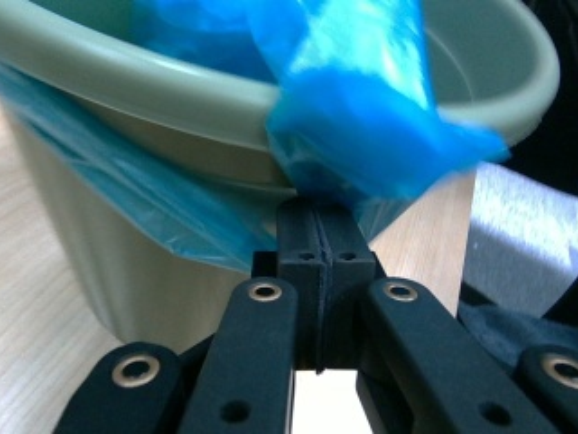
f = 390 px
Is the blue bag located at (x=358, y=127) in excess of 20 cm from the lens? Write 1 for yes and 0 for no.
0
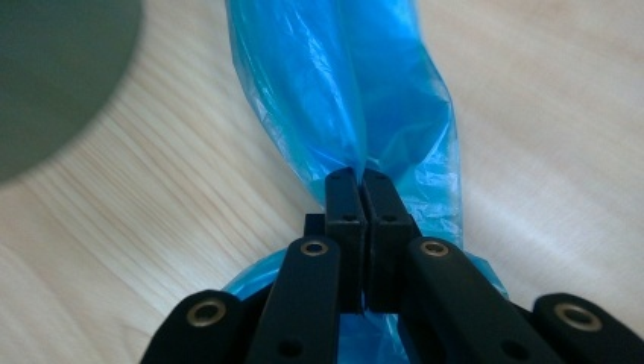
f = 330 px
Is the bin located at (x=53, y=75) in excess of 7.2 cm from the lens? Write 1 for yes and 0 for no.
1
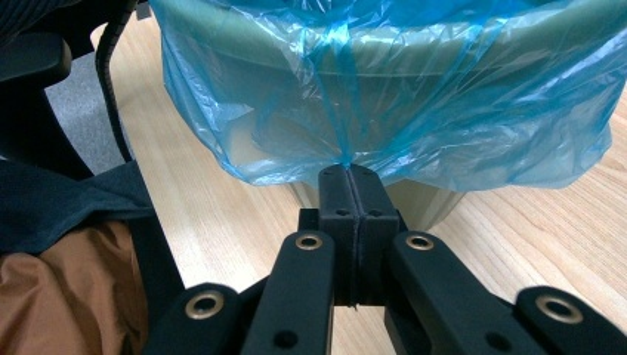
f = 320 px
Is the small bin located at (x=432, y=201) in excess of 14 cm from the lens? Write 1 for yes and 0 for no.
1
